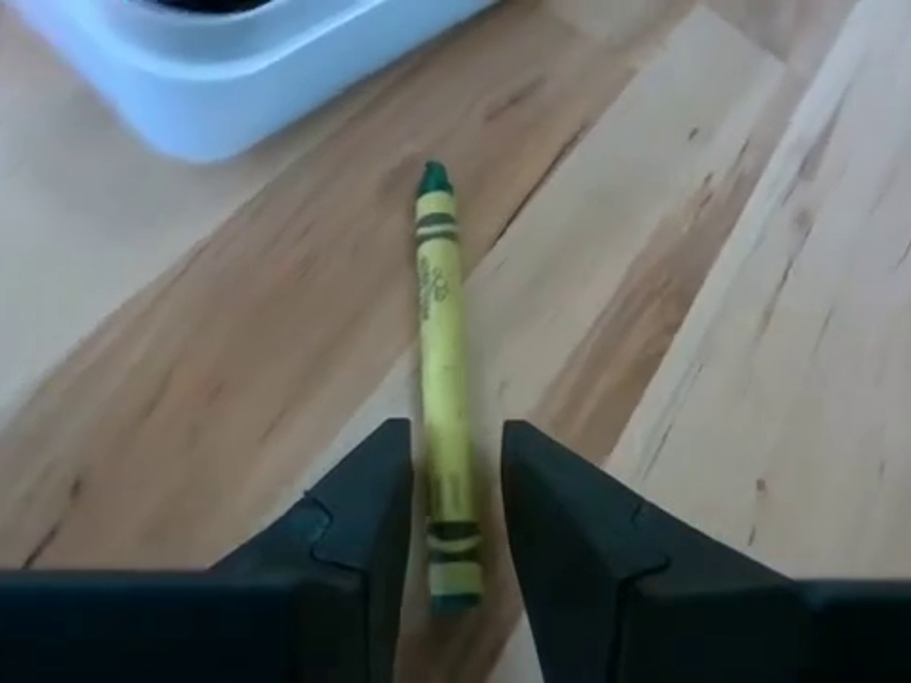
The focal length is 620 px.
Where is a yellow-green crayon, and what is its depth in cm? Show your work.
Location: (443, 359)
Edges: (440, 163), (457, 611)
Span in pixels = sqrt((457 - 440)^2 + (611 - 163)^2) = 448 px
Actual span ≈ 8.3 cm
Depth = focal length * actual span / span in pixels = 620 * 8.3 / 448 = 11.5 cm
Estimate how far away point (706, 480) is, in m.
0.119
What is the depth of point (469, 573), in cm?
9.6
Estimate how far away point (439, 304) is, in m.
0.112
